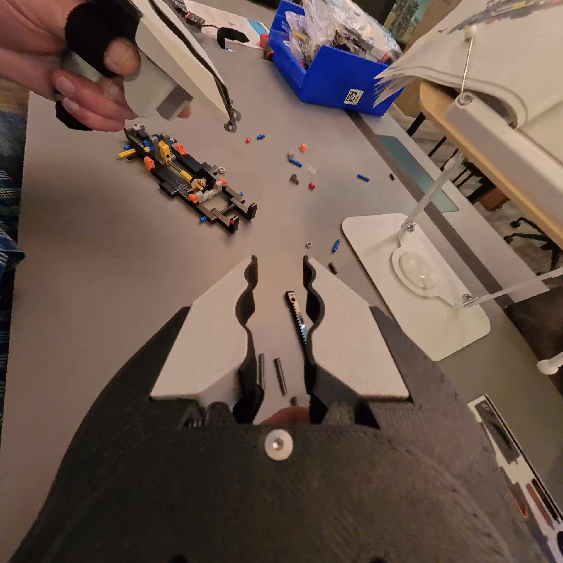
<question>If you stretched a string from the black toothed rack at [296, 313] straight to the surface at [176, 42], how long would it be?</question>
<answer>223 mm</answer>
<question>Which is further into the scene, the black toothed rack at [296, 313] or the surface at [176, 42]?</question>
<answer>the black toothed rack at [296, 313]</answer>
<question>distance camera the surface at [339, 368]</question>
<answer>70 mm</answer>
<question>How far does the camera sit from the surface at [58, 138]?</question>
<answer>273 mm</answer>
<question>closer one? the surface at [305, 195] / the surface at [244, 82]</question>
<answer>the surface at [305, 195]</answer>
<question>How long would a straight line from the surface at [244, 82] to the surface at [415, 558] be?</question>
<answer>649 mm</answer>
